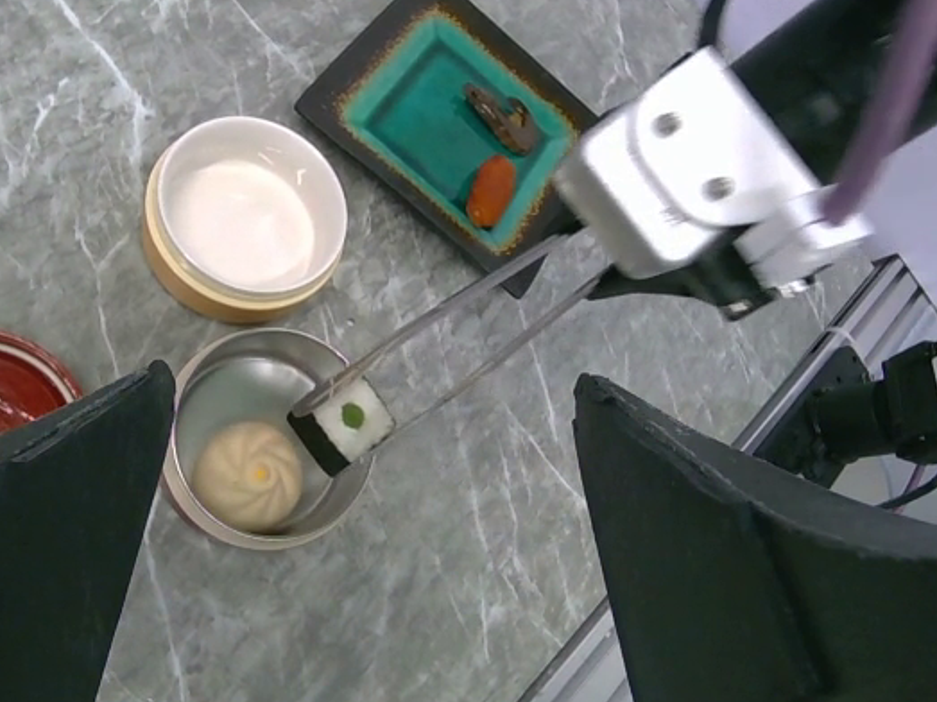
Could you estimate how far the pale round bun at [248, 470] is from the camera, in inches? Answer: around 14.1in
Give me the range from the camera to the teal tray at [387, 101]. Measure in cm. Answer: around 51.7cm
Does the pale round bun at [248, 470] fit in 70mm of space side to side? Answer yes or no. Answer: yes
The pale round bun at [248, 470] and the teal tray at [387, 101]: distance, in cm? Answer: around 29.1cm
